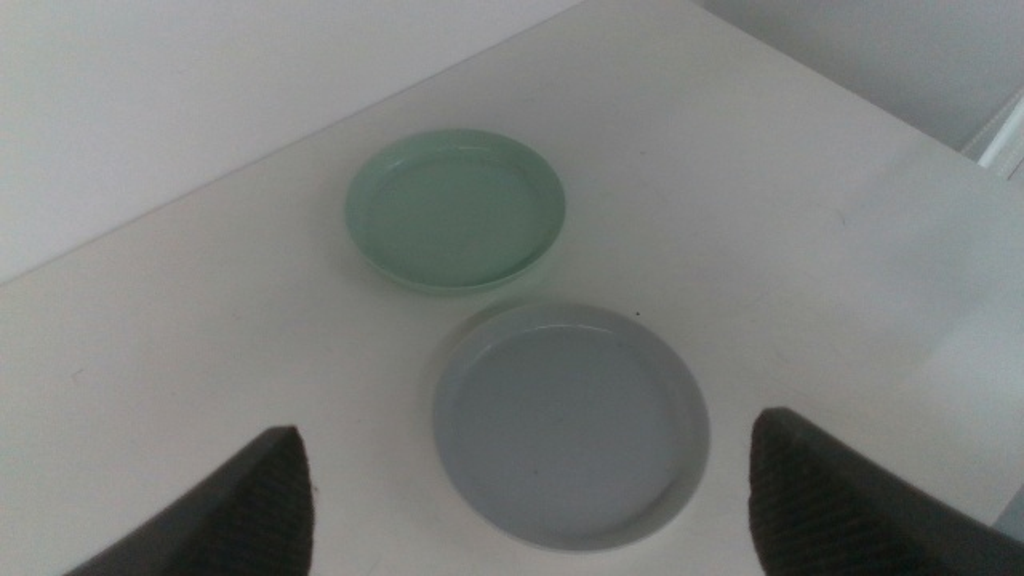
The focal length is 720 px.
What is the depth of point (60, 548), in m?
0.448
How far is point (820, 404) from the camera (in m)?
0.531
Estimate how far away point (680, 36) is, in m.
0.880
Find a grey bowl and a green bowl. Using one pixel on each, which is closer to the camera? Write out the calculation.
Grey bowl: at (570, 420), depth ~ 52.0 cm
Green bowl: at (456, 208), depth ~ 66.6 cm
Compare the depths: 52.0 < 66.6
Closer to the camera: grey bowl
